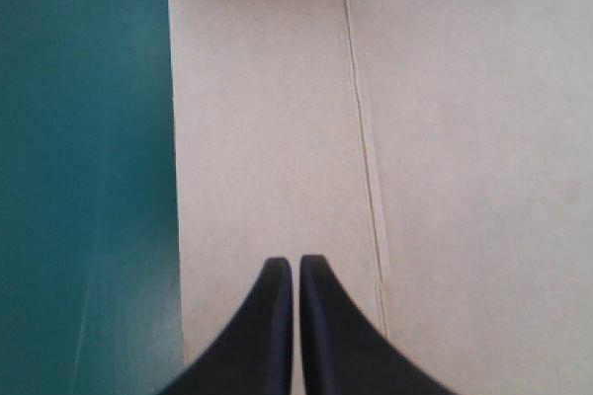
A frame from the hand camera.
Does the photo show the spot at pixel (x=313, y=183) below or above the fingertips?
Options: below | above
above
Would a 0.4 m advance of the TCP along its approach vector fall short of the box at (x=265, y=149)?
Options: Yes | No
No
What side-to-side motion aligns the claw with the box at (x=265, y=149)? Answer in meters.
0.014 m to the left.
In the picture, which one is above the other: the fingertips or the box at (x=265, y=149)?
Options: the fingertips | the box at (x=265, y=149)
the box at (x=265, y=149)
